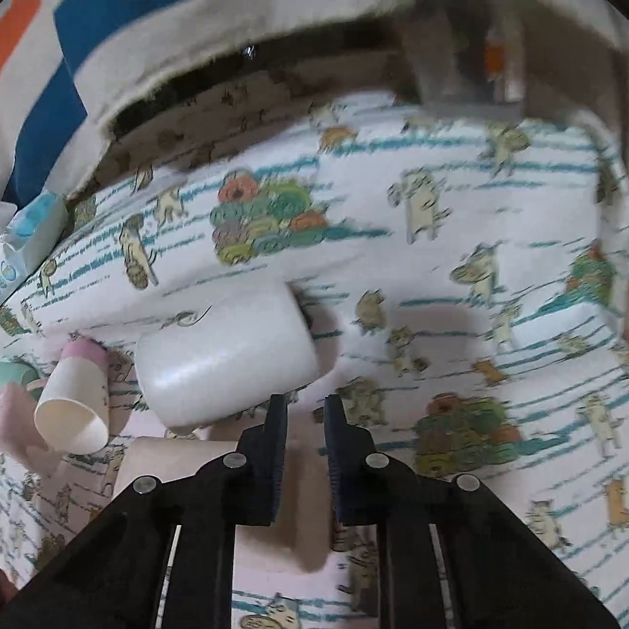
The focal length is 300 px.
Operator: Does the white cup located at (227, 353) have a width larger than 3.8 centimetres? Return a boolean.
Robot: true
